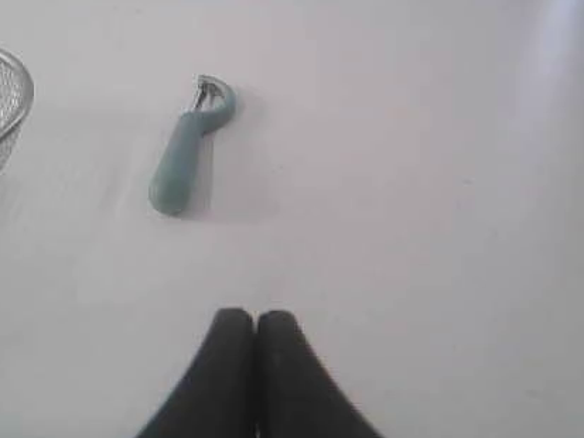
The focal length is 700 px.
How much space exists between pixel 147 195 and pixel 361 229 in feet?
0.428

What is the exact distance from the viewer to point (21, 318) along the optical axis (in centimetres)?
34.1

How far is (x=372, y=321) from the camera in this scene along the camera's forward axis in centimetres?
34.6

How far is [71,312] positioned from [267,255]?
107 mm

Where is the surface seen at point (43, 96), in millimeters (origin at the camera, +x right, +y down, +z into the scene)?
(-187, -92, 511)

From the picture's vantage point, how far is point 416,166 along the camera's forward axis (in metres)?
0.449

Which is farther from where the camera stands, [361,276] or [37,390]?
[361,276]

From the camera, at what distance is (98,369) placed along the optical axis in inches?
12.52

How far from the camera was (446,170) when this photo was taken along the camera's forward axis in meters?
0.446

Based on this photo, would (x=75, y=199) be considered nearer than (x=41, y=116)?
Yes

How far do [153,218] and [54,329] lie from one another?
0.305ft

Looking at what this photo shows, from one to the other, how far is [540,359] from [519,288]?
0.045 m

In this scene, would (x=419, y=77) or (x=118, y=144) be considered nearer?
(x=118, y=144)

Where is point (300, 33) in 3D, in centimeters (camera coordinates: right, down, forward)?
(0.8, -16.2, 60.2)

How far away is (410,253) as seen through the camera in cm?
38.4

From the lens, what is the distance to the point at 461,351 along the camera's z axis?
0.334 m

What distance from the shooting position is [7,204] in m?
0.410

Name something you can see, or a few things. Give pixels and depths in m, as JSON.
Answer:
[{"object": "peeler", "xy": [180, 160], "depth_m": 0.429}]
